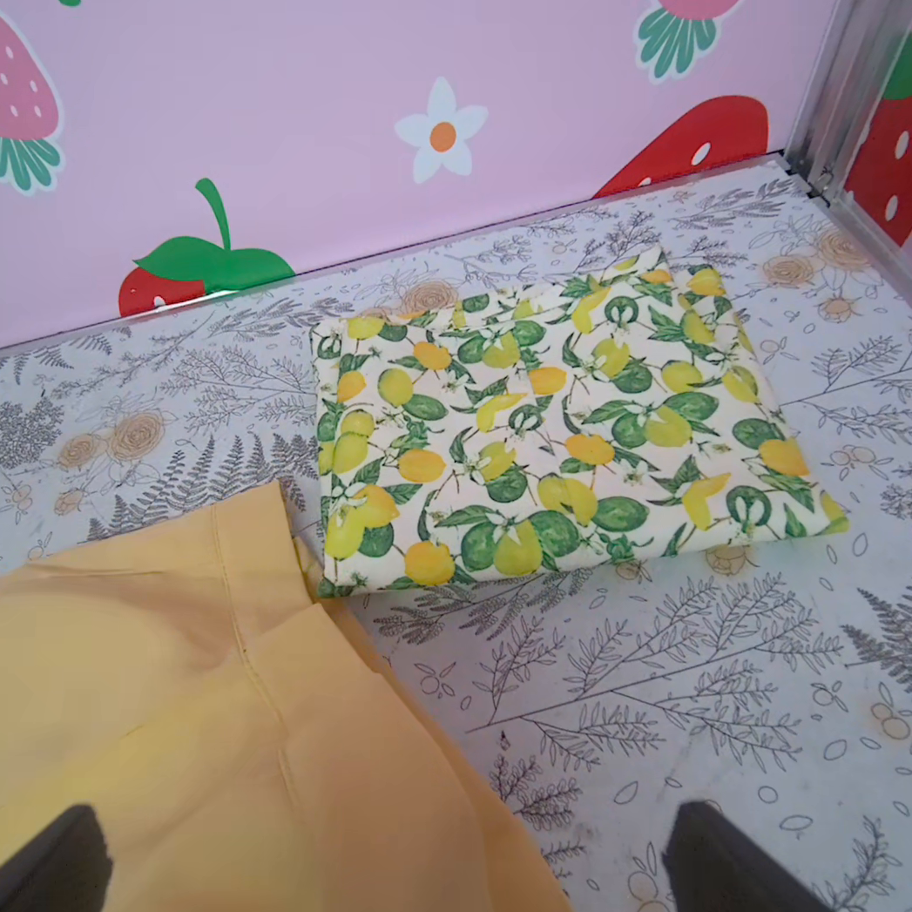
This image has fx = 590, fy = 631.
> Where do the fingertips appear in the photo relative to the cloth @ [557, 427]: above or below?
Below
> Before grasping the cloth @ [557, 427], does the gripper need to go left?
No
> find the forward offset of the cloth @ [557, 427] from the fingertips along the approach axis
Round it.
23cm
